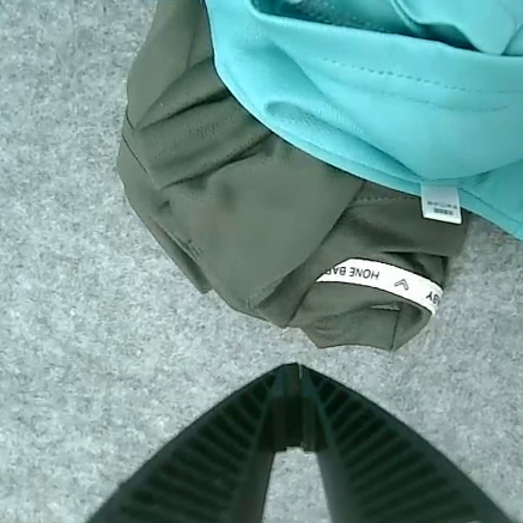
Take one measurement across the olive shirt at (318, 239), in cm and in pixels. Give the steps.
Physical size: about 14.2 cm
Edge pixels: (127, 87), (424, 324)
Size in the image = sqrt((424 - 127)^2 + (324 - 87)^2) = 380 px
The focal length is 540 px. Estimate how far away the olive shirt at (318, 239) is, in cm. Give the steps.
Distance = focal length * physical size / size in the image = 540 * 14.2 / 380 = 20.2 cm
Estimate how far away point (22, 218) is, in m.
0.23
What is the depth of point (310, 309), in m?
0.22
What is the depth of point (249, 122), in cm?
17.5
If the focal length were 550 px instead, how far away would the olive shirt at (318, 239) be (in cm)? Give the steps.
Distance = focal length * physical size / size in the image = 550 * 14.2 / 380 = 20.6 cm
